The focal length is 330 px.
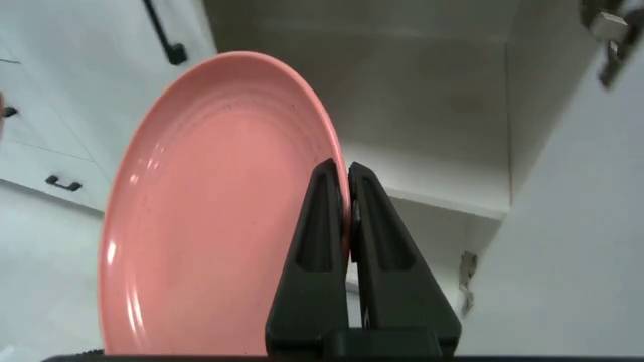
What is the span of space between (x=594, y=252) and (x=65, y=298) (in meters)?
1.044

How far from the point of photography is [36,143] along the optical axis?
2.363ft

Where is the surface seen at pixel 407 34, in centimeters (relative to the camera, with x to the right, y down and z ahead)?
(19.9, -33.2, 72.5)

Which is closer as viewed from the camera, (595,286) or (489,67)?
(595,286)

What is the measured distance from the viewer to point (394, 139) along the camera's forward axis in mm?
493

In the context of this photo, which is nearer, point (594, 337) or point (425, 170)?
point (594, 337)

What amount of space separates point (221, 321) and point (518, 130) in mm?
436

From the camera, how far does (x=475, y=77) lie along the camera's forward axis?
0.581 meters

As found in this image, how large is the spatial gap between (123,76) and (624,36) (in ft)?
1.694

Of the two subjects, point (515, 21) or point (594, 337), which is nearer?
point (594, 337)

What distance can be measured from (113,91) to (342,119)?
1.132 ft

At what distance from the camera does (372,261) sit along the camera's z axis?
8.4 cm

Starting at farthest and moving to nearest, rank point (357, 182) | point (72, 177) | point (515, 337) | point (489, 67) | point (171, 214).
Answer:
point (72, 177) → point (489, 67) → point (515, 337) → point (171, 214) → point (357, 182)

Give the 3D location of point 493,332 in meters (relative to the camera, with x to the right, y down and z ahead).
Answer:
(0.210, 0.180, 0.388)

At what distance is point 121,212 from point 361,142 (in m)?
0.361

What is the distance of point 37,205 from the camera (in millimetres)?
1052

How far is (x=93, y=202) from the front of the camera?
86.1 cm

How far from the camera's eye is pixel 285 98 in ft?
0.502

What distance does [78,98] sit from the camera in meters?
0.516

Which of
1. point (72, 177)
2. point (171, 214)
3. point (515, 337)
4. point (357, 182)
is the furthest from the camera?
point (72, 177)

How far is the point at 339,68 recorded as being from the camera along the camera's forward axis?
2.160ft

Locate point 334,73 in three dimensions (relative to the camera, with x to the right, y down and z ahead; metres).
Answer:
(0.032, -0.215, 0.644)

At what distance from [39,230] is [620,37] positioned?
131.1 cm
